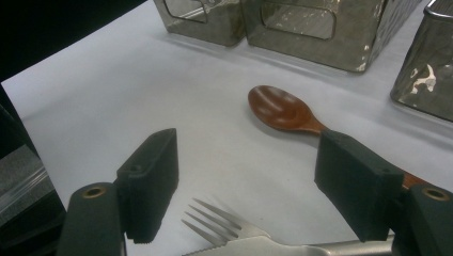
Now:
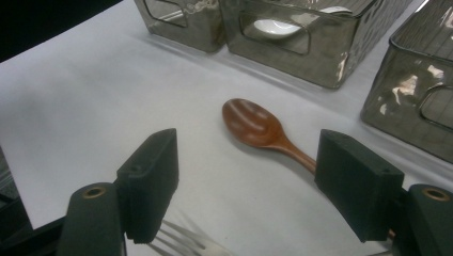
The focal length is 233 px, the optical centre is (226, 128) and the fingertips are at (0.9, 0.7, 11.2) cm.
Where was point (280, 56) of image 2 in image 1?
[302, 43]
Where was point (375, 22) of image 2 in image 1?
[401, 3]
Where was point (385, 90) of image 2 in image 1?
[418, 66]
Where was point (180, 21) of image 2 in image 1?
[199, 18]
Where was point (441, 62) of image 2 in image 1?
out of view
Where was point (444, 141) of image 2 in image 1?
out of view
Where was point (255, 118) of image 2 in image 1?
[283, 103]
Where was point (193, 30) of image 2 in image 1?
[213, 25]
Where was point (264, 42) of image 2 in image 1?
[286, 30]
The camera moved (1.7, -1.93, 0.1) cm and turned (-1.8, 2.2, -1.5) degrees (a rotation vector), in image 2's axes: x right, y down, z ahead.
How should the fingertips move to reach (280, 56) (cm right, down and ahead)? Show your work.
Same point in image 1: (302, 43)
Lens distortion: small
With the camera's turn undone = (302, 43) rotated by (1.8, -2.2, 1.5) degrees = (295, 38)
Shift in y = 38 - 56 = -18 px
Pixels from centre = 38 - 128 = -90 px
Depth = (focal length * move down - pixels from centre * move ahead) / shift = (233 * (-1.93) - (-90) * 0.1) / (-18) = (-449.69 - (-9)) / (-18) = -440.69 / (-18) = 24.5 cm
Right of the camera = (x - centre x) * depth / focal length = (280 - 226) * 24.5 / 233 = 5.7 cm
Down from the camera = (y - centre y) * depth / focal length = (56 - 128) * 24.5 / 233 = -7.6 cm
From the fingertips = (right, down, depth) - fingertips = (5.7, -7.6, 24.5) - (0.9, 0.7, 11.2) = (4.8, -8.3, 13.3) cm
If I closed now, would that point be between the fingertips? no
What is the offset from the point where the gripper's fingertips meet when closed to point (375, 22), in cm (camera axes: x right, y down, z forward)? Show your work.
Same point in image 1: (401, 3)
Lens distortion: small
With the camera's turn undone = (401, 3) rotated by (1.8, -2.2, 1.5) degrees = (393, 2)
Shift in y = 2 - 22 = -20 px
Pixels from centre = 2 - 128 = -126 px
Depth = (focal length * move down - pixels from centre * move ahead) / shift = (233 * (-1.93) - (-126) * 0.1) / (-20) = (-449.69 - (-12.6)) / (-20) = -437.09 / (-20) = 21.9 cm
Right of the camera: about 14.2 cm
Down from the camera: about -10.0 cm
From the fingertips = (right, down, depth) - fingertips = (14.2, -10.0, 21.9) - (0.9, 0.7, 11.2) = (13.3, -10.7, 10.7) cm
If I closed now, would that point be between the fingertips? no
